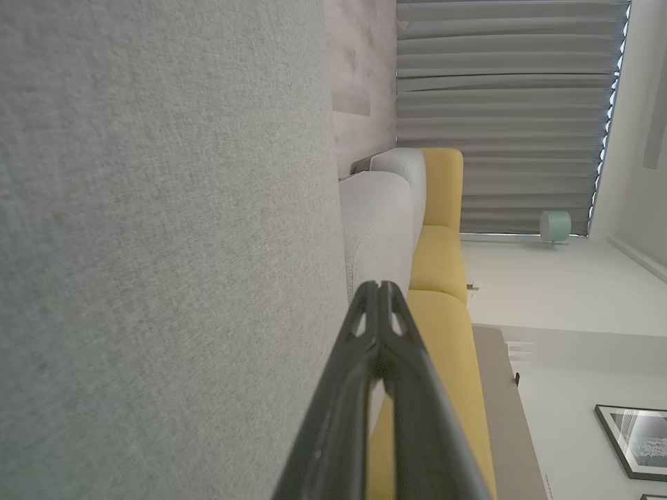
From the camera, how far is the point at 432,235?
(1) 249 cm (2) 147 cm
1
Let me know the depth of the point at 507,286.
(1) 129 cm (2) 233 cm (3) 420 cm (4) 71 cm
2
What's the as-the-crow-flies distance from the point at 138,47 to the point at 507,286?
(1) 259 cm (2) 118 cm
1
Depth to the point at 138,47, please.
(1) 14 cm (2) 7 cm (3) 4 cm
1
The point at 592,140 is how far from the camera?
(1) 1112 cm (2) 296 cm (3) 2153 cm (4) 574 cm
2
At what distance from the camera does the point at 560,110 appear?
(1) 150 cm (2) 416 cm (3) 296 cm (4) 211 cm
3
